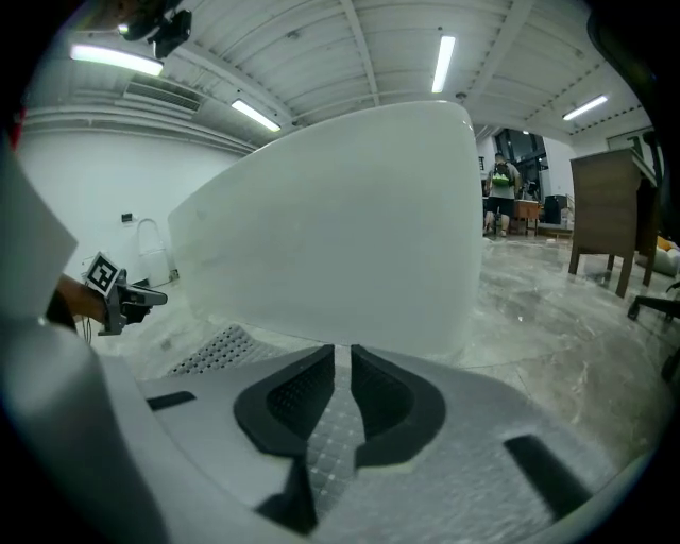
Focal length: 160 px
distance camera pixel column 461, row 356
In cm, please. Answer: 31.3
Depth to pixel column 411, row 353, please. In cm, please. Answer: 36.9
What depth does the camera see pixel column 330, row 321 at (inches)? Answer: 16.7
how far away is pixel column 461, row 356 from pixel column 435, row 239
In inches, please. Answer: 11.9
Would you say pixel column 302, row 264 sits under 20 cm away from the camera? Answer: No
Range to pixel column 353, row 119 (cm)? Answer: 26.1
